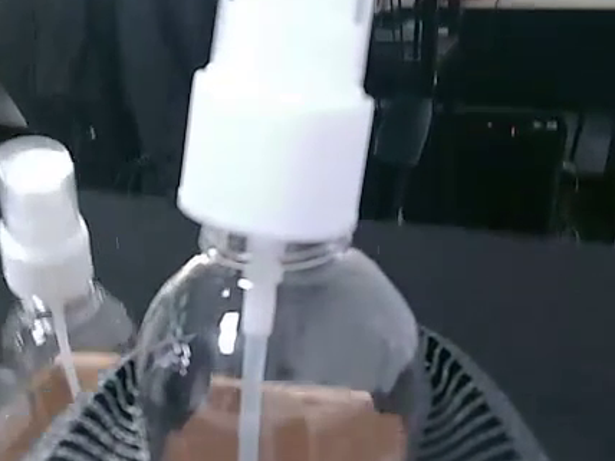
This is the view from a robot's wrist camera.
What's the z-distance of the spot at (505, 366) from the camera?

About 29 cm

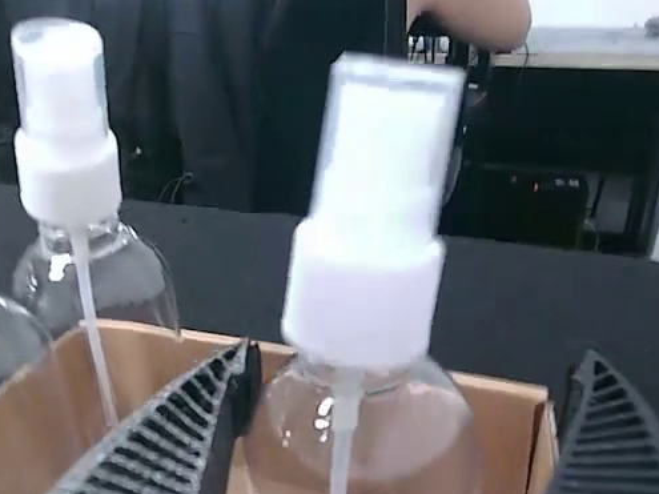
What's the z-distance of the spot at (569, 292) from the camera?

About 30 cm

